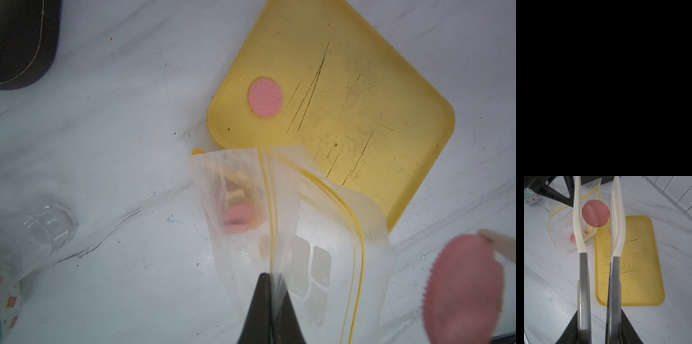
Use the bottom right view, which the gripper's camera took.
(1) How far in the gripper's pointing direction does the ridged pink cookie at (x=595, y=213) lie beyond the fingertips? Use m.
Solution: 0.083m
